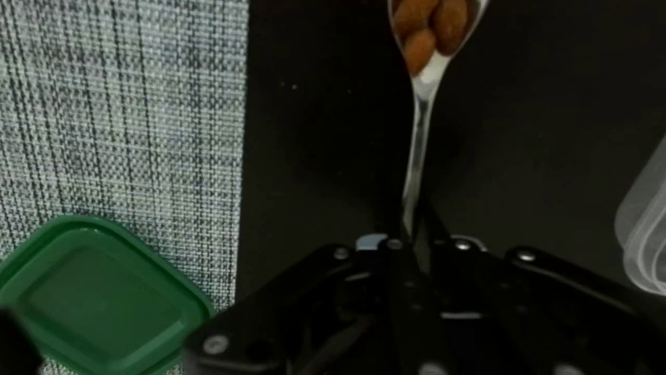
(1) What depth would a depth sensor at the camera report for the surface at x=5, y=269, in millimeters? Leave out the unit.
Solution: 172
(2) Depth of the silver spoon at pixel x=420, y=130 from the viewer, in millimeters? Leave out the unit.
Solution: 150
(3) The surface at x=126, y=243 is how far from the camera, in millimeters? Leave out the unit.
Solution: 167
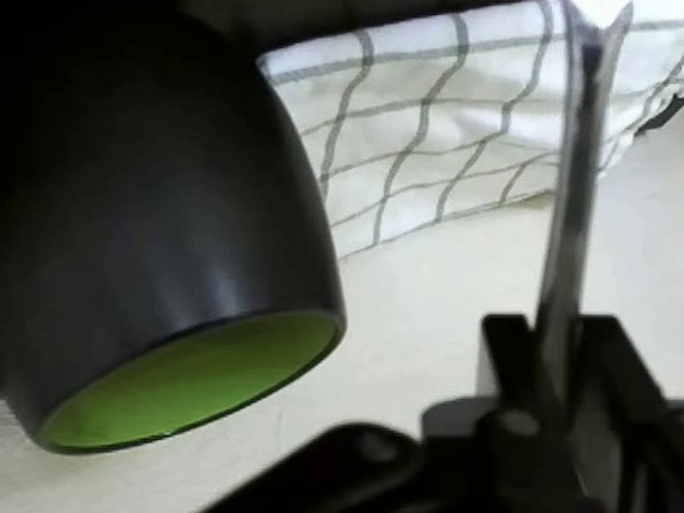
(4) What depth would a depth sensor at the camera report for the silver spoon at pixel x=591, y=47, in millimeters? Leave out the unit.
Solution: 145
(5) Depth of the surface at x=241, y=284 from the viewer, in millimeters? Leave out the unit.
Solution: 237
(6) The surface at x=519, y=87 is how far from the camera, in millimeters? Leave out the unit.
Solution: 396
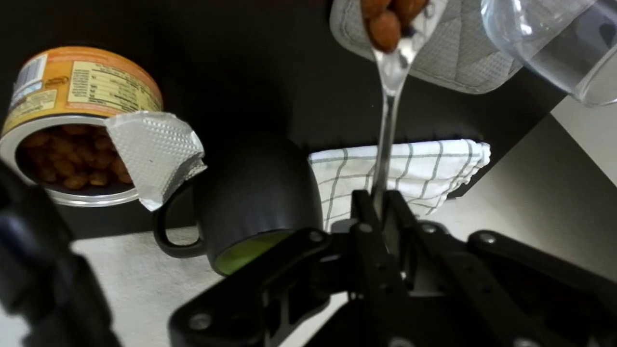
(7) What depth would a depth sensor at the camera report for the surface at x=239, y=50, in millimeters? Leave out the unit.
Solution: 243
(8) Depth of the silver spoon at pixel x=389, y=103 from the viewer, in millimeters? Leave out the unit.
Solution: 147
(9) The surface at x=483, y=97 is how far from the camera, in millimeters? Leave out the unit.
Solution: 358
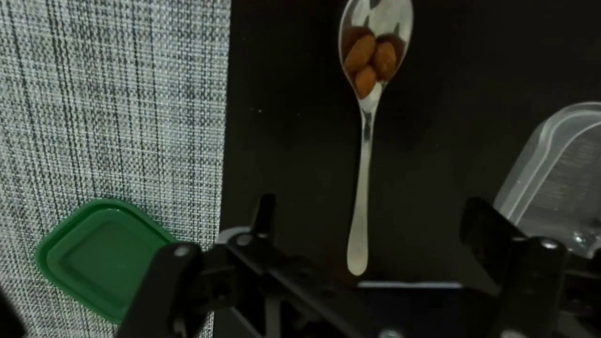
(10) What depth would a depth sensor at the camera report for the square green lid at pixel x=101, y=258, in millimeters? Leave out the unit.
Solution: 224
(11) Depth of the silver spoon at pixel x=360, y=188 from the viewer, in millimeters? Leave out the unit.
Solution: 203
(12) The black bench at pixel x=291, y=155 is how far from the camera, in millimeters? Leave out the unit.
Solution: 196
